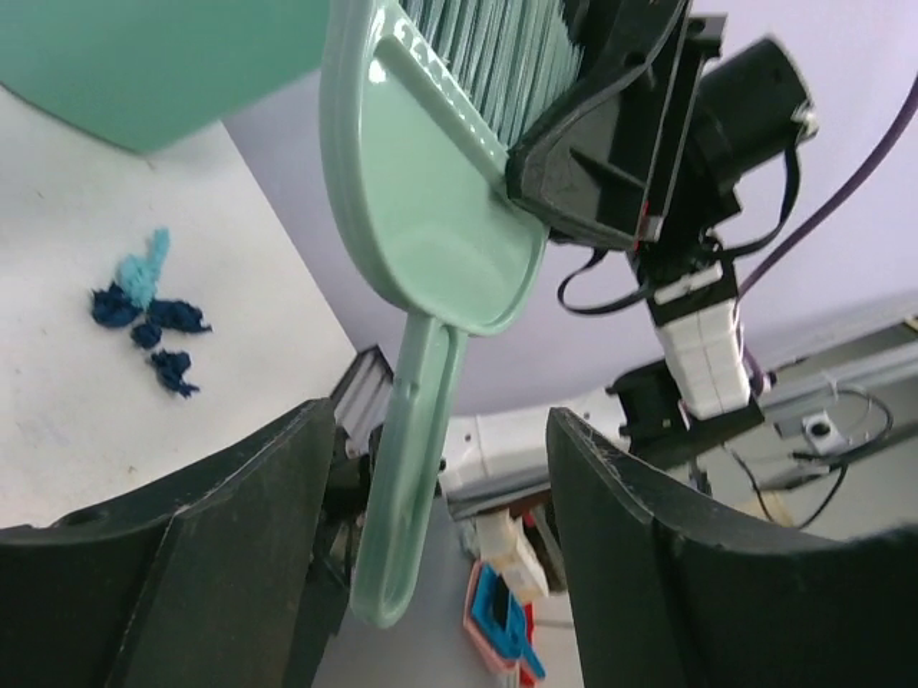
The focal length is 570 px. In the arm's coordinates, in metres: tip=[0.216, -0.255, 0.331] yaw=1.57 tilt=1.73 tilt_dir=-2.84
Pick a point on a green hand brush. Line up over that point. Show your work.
Green hand brush: pixel (435, 85)
Where the gripper would land: (437, 415)
Offset right in the image ≈ -0.069 m
Offset up in the image ≈ 0.017 m
Image right, in the arm's axes = (cos(yaw), sin(yaw)) = (cos(1.57), sin(1.57)) = (0.001, 1.000)
Image up, in the arm's axes = (-sin(yaw), cos(yaw)) = (-1.000, 0.001)
Move = offset right * image right + offset up * image up = -0.069 * (0.001, 1.000) + 0.017 * (-1.000, 0.001) = (-0.017, -0.069) m
New position = tip + move = (0.216, -0.255) + (-0.017, -0.069) = (0.199, -0.324) m
Length of the move = sqrt((-0.017)^2 + (-0.069)^2) = 0.071 m
Already lined up (within 0.02 m)? 0.071 >= 0.02, so no
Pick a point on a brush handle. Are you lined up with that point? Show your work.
Brush handle: pixel (432, 354)
Where the gripper would land: (437, 415)
Offset right in the image ≈ -0.016 m
Offset up in the image ≈ 0.001 m
Image right, in the arm's axes = (cos(yaw), sin(yaw)) = (cos(1.57), sin(1.57)) = (0.001, 1.000)
Image up, in the arm's axes = (-sin(yaw), cos(yaw)) = (-1.000, 0.001)
Move = offset right * image right + offset up * image up = -0.016 * (0.001, 1.000) + 0.001 * (-1.000, 0.001) = (-0.001, -0.016) m
New position = tip + move = (0.216, -0.255) + (-0.001, -0.016) = (0.215, -0.271) m
Length of the move = sqrt((-0.001)^2 + (-0.016)^2) = 0.016 m
Lined up (within 0.02 m)? 0.016 < 0.02, so yes
